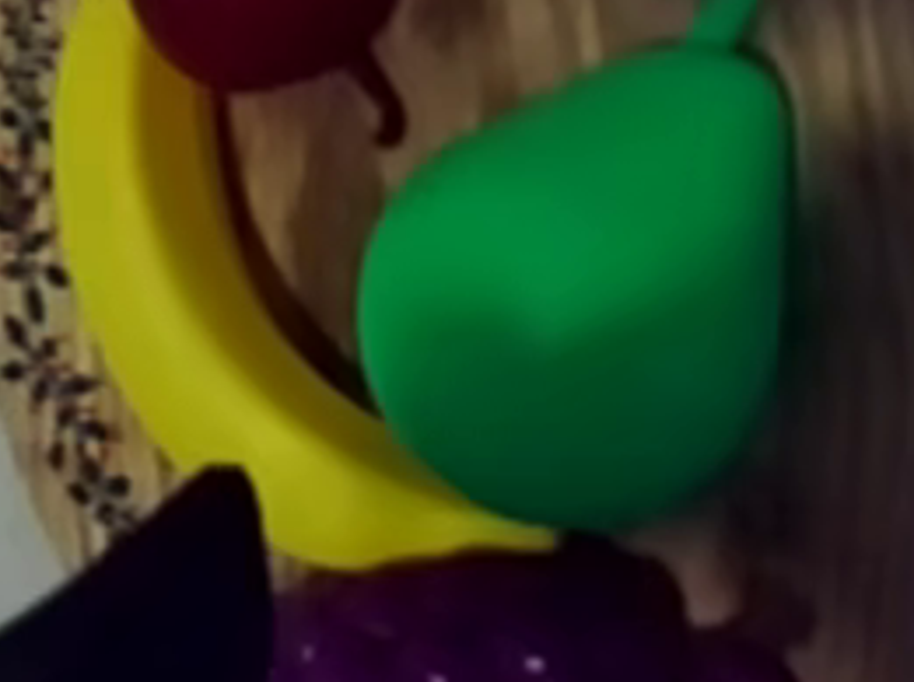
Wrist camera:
the pear, width
Answer: 7.0 centimetres.
Quick one: depth of the pear?
Answer: 19.0 centimetres.
